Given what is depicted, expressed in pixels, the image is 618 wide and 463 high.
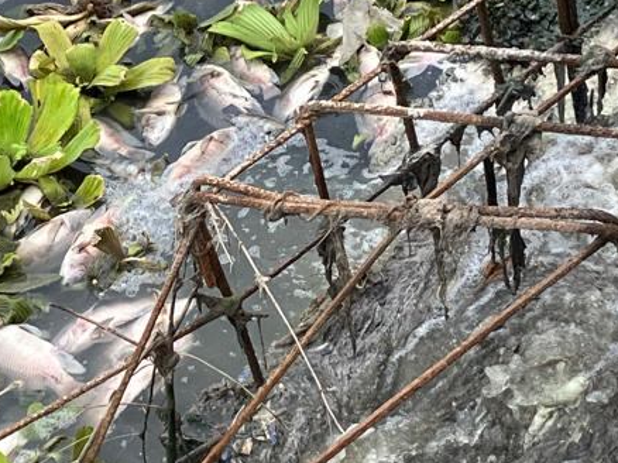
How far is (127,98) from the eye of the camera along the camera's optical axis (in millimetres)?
6522

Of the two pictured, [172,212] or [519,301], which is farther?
[172,212]

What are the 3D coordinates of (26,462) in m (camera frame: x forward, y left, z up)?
(5.17, 0.91, -0.74)

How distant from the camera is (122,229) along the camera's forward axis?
5978mm

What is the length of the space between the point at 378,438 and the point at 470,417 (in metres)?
0.30

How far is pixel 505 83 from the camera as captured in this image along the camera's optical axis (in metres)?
4.93

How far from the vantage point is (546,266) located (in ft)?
17.5

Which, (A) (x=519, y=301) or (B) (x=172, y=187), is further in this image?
(B) (x=172, y=187)

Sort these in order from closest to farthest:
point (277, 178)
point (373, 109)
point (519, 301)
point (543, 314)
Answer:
1. point (519, 301)
2. point (373, 109)
3. point (543, 314)
4. point (277, 178)

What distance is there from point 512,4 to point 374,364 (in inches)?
81.1

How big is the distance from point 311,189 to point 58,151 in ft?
3.24

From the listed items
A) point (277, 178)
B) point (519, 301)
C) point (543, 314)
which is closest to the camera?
point (519, 301)

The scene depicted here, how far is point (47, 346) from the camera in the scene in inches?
216

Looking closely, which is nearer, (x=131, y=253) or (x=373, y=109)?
(x=373, y=109)

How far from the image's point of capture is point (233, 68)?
6.58 m

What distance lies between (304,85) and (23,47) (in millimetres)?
1271

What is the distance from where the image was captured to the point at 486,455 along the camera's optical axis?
4.79 m

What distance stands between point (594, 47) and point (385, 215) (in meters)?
1.16

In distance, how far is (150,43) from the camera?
22.3 ft

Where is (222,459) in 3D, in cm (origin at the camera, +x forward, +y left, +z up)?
(492, 26, -69)

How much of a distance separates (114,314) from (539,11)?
218cm

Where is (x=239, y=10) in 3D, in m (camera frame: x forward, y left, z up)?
(6.72, 0.29, 0.93)

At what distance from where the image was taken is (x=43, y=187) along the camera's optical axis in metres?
6.08
